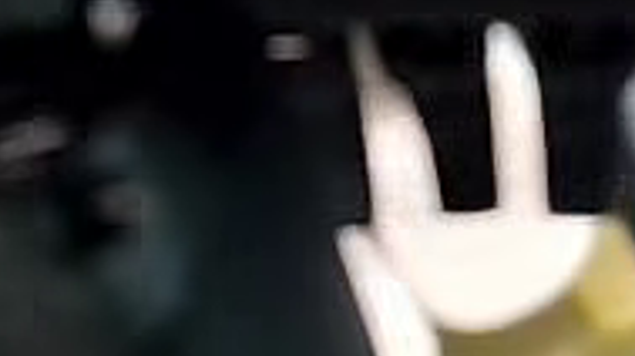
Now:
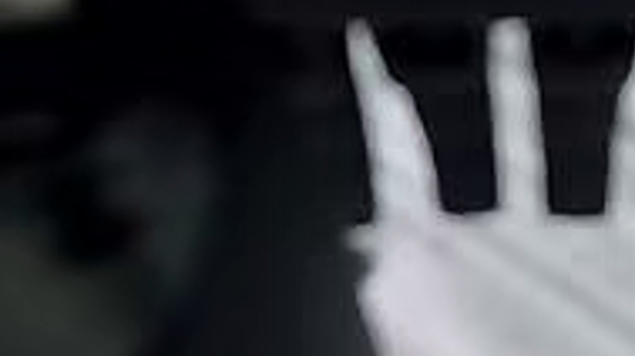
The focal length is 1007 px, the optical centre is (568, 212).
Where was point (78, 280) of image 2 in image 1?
on the gripper
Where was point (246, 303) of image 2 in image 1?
on the gripper
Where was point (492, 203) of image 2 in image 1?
on the gripper
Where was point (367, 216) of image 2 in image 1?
on the gripper
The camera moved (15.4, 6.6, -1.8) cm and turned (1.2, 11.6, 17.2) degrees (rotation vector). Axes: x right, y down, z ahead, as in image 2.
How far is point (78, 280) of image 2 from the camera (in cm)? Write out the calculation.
In image 1: it moves with the camera, so can't triangulate
Depth ≈ 6.9 cm
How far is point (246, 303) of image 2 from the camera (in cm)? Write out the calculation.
In image 1: it moves with the camera, so can't triangulate
Depth ≈ 7.8 cm
